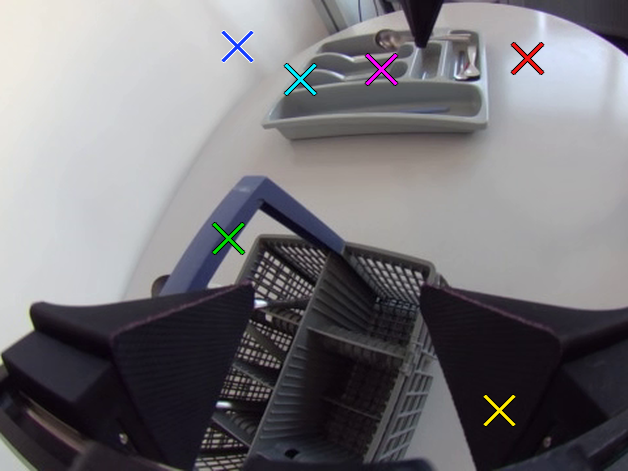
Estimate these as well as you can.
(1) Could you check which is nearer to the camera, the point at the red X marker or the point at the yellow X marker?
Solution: the point at the yellow X marker
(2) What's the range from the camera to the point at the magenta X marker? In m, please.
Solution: 0.490 meters
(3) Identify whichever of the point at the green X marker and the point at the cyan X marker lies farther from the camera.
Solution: the point at the cyan X marker
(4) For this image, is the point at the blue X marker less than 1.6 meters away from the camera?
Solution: yes
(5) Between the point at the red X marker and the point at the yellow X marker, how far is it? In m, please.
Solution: 0.552 meters
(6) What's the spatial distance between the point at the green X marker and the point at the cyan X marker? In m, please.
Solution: 0.493 meters
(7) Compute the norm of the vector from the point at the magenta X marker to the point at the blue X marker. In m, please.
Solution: 0.485 meters
